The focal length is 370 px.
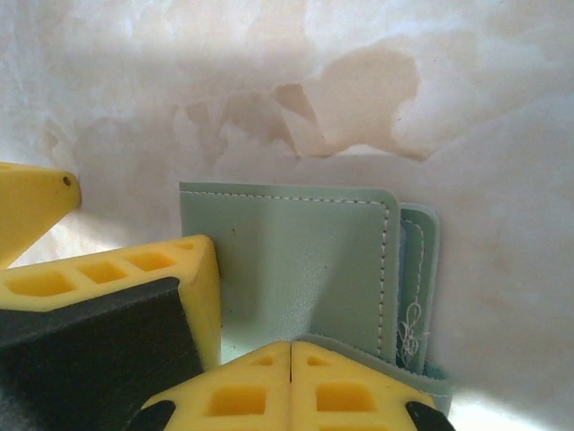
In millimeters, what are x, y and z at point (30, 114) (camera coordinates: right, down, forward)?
(-126, -50, 180)

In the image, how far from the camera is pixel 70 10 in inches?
5.89

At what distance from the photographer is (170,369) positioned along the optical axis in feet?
0.256

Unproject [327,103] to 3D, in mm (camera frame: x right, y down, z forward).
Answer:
(11, -30, 99)

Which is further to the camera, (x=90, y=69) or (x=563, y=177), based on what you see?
(x=90, y=69)

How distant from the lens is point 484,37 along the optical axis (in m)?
0.078

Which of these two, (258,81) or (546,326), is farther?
(258,81)

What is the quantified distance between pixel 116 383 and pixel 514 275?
0.087 meters

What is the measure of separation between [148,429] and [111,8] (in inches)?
5.64

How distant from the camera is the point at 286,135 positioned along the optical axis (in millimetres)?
108

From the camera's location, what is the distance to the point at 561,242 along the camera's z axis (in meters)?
0.077

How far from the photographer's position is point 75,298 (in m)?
0.066

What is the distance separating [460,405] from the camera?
9.4 cm

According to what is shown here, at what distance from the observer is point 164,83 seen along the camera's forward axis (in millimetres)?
129

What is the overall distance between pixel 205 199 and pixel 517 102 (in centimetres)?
8.4

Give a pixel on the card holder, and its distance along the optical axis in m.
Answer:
(290, 265), 0.100 m

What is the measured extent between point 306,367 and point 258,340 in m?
0.037

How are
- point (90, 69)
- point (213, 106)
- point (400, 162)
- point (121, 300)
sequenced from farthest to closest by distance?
1. point (90, 69)
2. point (213, 106)
3. point (400, 162)
4. point (121, 300)
